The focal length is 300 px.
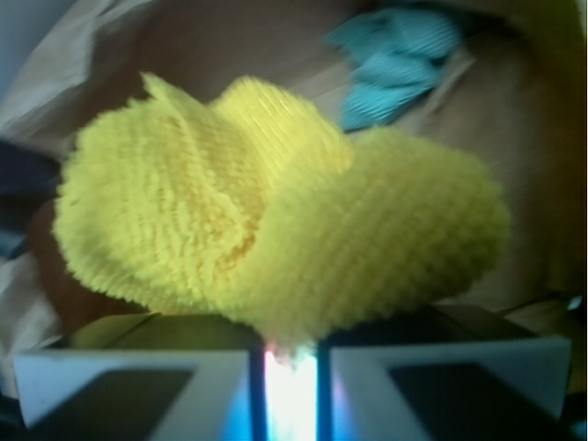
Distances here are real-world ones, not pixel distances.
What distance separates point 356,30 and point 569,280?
17.1 cm

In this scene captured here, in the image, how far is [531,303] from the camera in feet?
0.519

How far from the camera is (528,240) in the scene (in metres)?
0.156

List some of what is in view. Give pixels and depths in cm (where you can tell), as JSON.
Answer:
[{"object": "yellow cloth", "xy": [277, 221]}, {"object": "teal-green rag", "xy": [397, 57], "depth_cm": 14.0}]

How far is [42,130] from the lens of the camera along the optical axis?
8.2cm

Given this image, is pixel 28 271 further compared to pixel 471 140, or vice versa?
pixel 471 140

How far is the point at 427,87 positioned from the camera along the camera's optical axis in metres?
0.145

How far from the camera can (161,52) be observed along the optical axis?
0.128 metres

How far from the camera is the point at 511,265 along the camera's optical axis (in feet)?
0.525

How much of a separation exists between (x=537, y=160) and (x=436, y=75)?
7.4cm

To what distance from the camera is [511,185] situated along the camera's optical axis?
0.160 meters

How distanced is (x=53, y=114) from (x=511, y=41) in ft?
0.683

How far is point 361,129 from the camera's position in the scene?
16.5 centimetres

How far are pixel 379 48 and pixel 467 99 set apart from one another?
0.059 meters

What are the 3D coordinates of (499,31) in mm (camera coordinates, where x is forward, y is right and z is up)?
(146, 117, 103)

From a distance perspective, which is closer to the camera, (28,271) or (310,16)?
(28,271)

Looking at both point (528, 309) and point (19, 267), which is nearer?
point (19, 267)

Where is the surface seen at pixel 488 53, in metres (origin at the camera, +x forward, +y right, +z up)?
(0.153, 0.114, 0.094)
